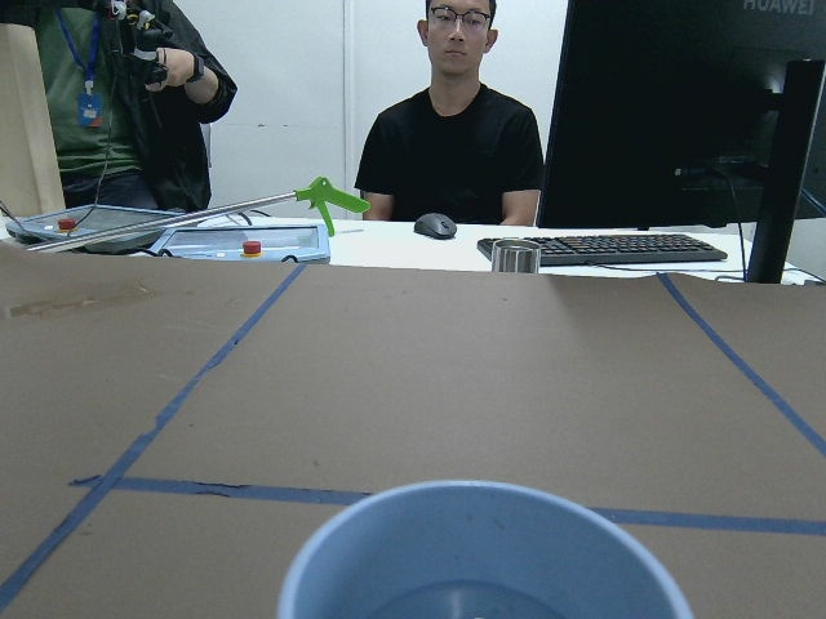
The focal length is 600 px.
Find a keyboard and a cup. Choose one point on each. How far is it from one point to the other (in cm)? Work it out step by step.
Keyboard: at (603, 248), depth ≈ 109.7 cm
Cup: at (431, 548), depth ≈ 19.2 cm
Difference in the image plane ≈ 38.9 cm
Depth difference = 109.7 - 19.2 = 90.5 cm
Total distance = √(difference in the image plane² + depth difference²) = √(38.9² + 90.5²) = 98.5 cm
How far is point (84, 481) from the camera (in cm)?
30.9
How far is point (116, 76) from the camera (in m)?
1.540
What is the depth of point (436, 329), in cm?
51.3
